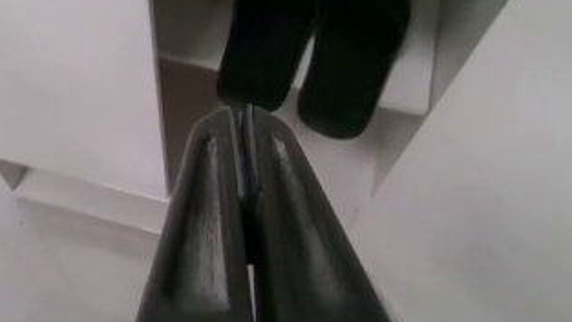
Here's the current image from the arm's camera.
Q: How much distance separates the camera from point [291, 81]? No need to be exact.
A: about 24 inches
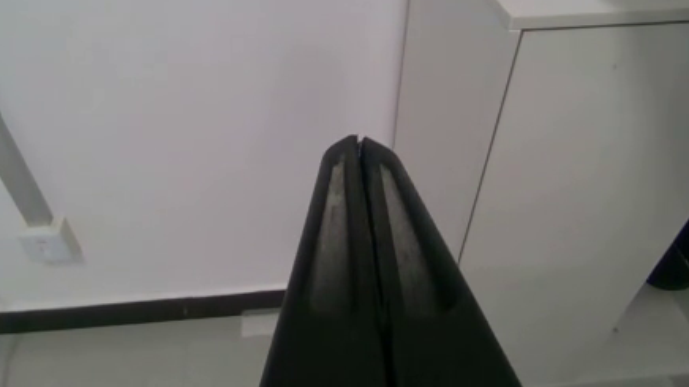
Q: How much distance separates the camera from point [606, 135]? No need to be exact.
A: about 18 inches
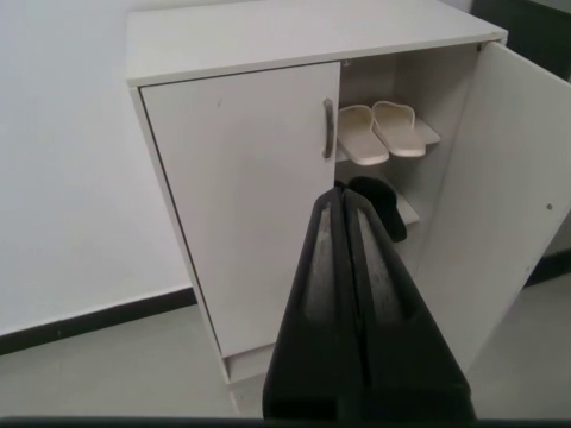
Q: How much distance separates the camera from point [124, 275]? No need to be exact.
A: about 39 inches
